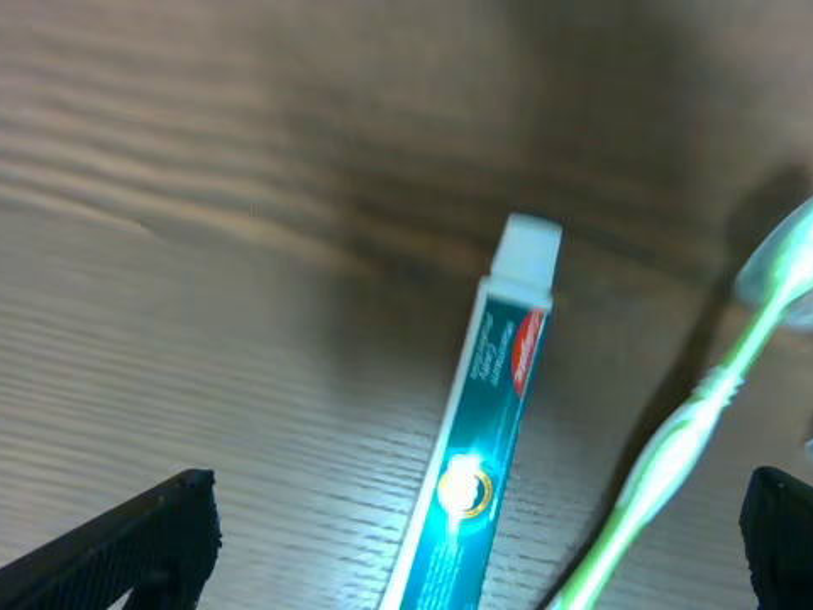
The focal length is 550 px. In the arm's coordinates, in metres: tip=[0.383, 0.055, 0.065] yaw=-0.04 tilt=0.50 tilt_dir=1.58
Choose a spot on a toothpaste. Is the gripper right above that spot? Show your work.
Toothpaste: at (437, 575)
Spot straight below the gripper: (471, 436)
Gap right in the image ≈ -0.009 m
Gap up in the image ≈ -0.041 m
Image right, in the arm's axes = (cos(yaw), sin(yaw)) = (cos(-0.04), sin(-0.04)) = (0.999, -0.040)
Image up, in the arm's axes = (-sin(yaw), cos(yaw)) = (0.040, 0.999)
Move = gap right · image right + gap up · image up = -0.009 · (0.999, -0.040) + (-0.041) · (0.040, 0.999) = (-0.011, -0.041) m
Goal = tip + move = (0.383, 0.055) + (-0.011, -0.041) = (0.372, 0.014) m
Length of the move = √((-0.011)² + (-0.041)²) = 0.042 m
Lined up (within 0.02 m)? 0.042 ≥ 0.02, so no
